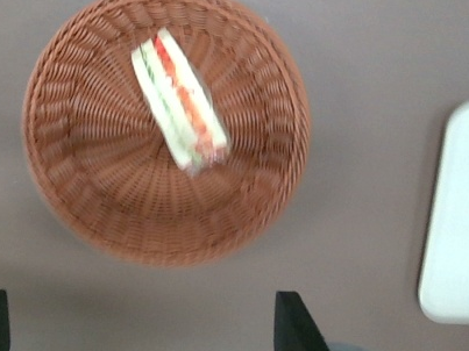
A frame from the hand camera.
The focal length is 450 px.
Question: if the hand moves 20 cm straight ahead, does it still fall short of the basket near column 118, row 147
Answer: Yes

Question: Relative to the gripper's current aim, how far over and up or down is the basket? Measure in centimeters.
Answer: Left by 5.4 cm, up by 0.1 cm

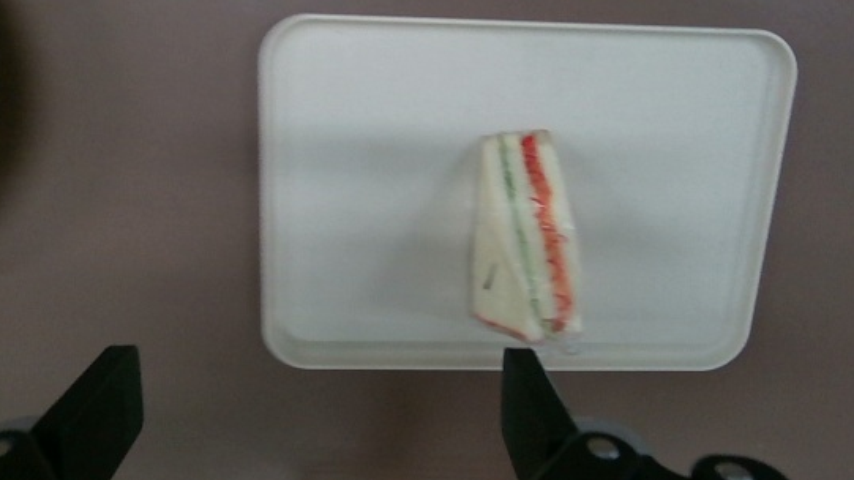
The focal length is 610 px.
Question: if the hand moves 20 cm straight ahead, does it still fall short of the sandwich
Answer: Yes

